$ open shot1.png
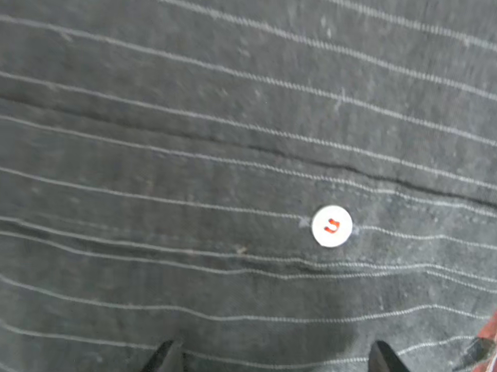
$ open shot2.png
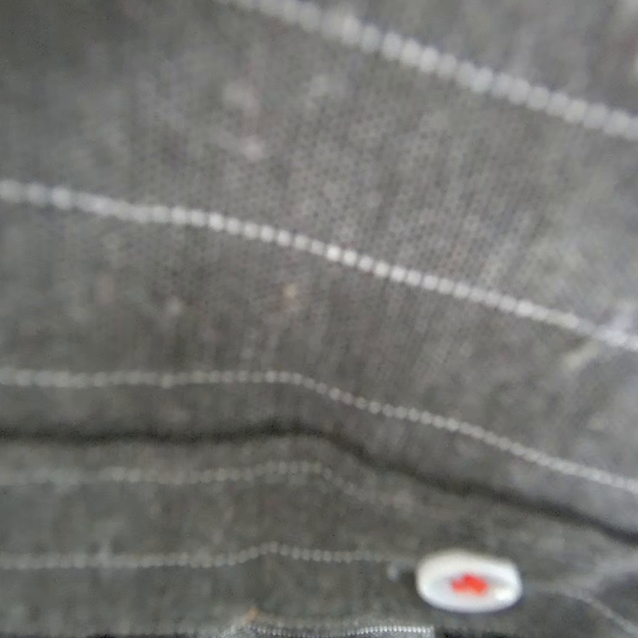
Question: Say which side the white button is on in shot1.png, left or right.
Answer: Right.

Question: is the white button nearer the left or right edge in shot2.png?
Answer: Right.

